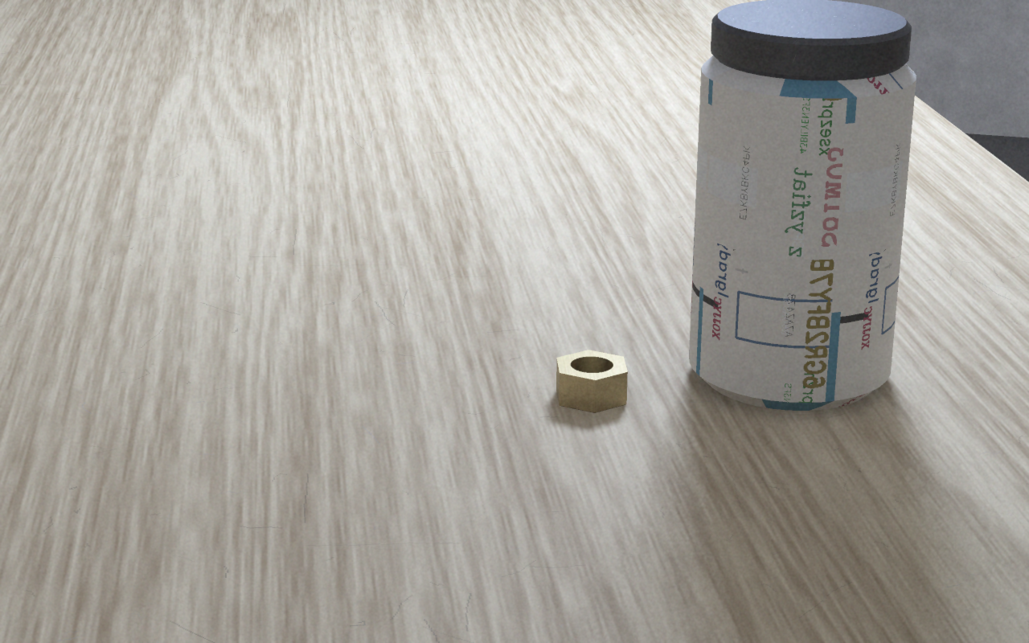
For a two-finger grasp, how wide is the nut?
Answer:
Approximately 26 mm.
